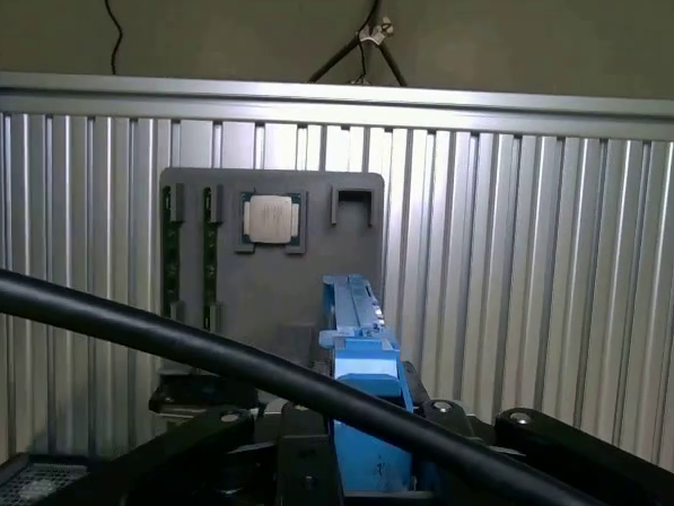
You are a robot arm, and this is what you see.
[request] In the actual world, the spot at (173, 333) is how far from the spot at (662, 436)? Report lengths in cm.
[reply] 52.6 cm
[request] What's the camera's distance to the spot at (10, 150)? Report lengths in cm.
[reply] 41.1 cm
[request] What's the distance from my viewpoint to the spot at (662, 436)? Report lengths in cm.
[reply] 43.3 cm
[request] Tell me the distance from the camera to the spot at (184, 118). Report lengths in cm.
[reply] 41.1 cm
